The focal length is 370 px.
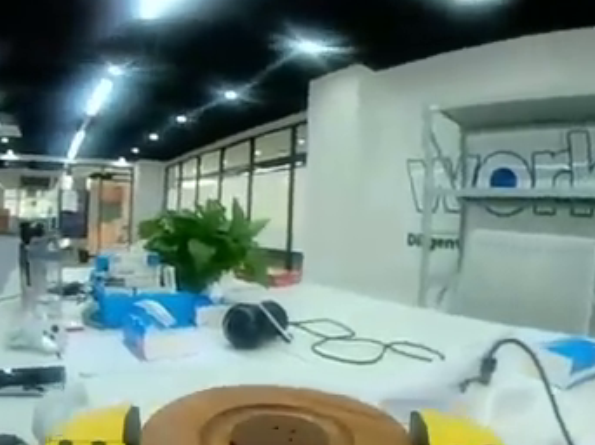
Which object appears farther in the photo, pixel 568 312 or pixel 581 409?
pixel 568 312

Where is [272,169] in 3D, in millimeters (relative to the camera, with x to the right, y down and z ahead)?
(-354, -753, 5191)

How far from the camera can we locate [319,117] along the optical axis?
11.845 ft

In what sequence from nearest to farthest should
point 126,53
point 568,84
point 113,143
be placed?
1. point 568,84
2. point 126,53
3. point 113,143

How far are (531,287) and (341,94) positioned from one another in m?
2.854

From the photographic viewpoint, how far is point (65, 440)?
6.5 cm

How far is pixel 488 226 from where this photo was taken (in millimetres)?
2441

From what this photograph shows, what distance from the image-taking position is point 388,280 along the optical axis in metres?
3.112

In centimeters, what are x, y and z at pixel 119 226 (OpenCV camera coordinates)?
(-265.4, 4.5, 505.2)

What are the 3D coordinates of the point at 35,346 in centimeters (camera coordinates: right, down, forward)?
(-46.1, 21.4, 50.2)

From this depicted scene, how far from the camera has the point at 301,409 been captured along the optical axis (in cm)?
9.5

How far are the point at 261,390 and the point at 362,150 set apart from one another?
10.670ft

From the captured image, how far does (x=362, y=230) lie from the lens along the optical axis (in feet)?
10.687

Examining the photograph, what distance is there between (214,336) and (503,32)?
3.091 m

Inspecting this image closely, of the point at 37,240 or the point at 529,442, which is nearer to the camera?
the point at 529,442

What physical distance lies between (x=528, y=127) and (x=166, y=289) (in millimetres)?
2551

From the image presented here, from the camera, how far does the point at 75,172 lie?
15.657ft

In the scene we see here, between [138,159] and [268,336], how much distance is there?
583.9 centimetres

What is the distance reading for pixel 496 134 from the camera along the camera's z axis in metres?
2.416

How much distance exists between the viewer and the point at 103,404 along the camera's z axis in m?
0.384

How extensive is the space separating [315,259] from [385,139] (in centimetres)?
131.2

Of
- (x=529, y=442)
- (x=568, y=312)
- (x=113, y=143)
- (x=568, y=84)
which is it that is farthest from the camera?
(x=113, y=143)

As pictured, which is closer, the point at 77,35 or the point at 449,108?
the point at 449,108
